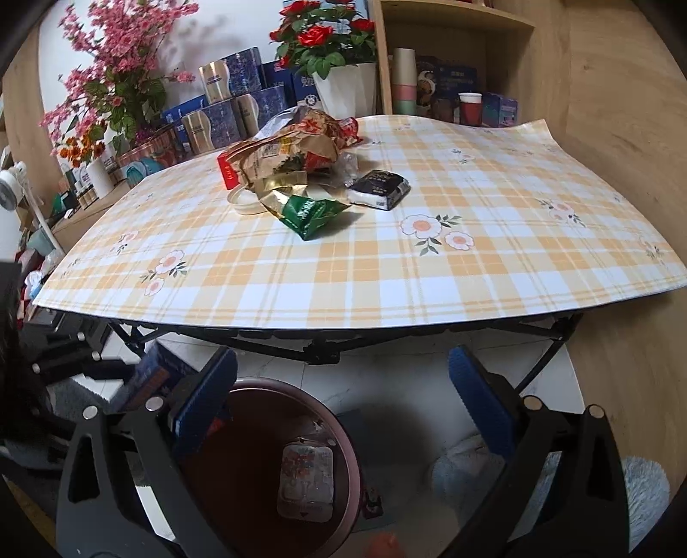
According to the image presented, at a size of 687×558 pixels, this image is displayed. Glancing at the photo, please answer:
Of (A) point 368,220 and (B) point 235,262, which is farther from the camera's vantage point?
(A) point 368,220

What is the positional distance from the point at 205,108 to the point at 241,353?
82.5cm

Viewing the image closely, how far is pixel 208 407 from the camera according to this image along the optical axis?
0.260 ft

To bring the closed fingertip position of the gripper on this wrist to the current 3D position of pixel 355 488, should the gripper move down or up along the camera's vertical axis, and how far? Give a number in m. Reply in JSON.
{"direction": "down", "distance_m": 0.176}

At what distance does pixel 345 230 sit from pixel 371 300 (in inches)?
3.47

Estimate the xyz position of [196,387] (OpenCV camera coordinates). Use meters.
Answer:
(-0.051, 0.039, 0.076)

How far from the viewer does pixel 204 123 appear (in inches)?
28.28

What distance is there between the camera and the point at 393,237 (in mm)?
229

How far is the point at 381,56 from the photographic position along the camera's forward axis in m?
0.455

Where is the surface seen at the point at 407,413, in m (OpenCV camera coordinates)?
(0.153, 0.330, 0.559)

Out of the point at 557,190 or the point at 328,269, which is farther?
the point at 557,190

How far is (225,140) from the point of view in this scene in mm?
767

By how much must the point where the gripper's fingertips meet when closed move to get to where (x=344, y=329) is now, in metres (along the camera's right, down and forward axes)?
(-0.001, -0.002, 0.038)

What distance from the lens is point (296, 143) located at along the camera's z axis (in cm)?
24.9

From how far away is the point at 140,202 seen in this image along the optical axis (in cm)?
44.3

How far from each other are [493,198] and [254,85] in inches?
32.11

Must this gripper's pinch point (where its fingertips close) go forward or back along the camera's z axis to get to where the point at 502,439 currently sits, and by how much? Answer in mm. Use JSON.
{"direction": "back", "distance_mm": 71}

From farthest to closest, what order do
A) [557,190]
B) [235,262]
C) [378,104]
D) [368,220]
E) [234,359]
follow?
1. [378,104]
2. [557,190]
3. [368,220]
4. [235,262]
5. [234,359]

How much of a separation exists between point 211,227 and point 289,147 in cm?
13.3

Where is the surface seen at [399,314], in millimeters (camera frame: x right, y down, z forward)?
(37, 26, 170)

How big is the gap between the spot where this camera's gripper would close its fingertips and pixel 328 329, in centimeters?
4.1

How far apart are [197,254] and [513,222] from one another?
33.4cm

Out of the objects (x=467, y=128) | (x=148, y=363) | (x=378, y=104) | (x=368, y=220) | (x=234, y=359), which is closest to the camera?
(x=234, y=359)

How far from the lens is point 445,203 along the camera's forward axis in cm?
26.5

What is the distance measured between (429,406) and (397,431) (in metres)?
0.100

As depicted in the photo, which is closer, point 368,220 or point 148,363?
point 148,363

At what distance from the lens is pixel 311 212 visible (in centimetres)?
23.3
